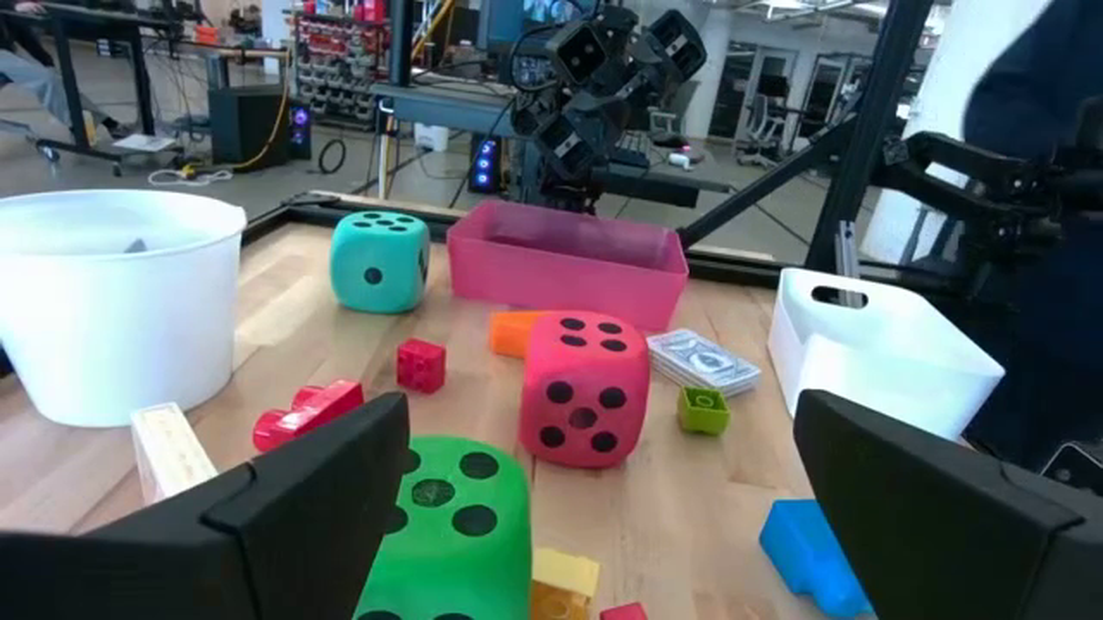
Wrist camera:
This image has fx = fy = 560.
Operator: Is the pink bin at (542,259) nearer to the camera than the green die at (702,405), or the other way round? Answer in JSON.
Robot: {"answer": "green die"}
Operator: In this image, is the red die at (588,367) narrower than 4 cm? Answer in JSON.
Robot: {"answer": false}
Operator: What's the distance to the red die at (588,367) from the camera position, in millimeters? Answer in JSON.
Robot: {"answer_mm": 339}
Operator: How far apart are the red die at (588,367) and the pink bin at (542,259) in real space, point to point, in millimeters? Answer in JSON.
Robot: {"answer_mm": 231}
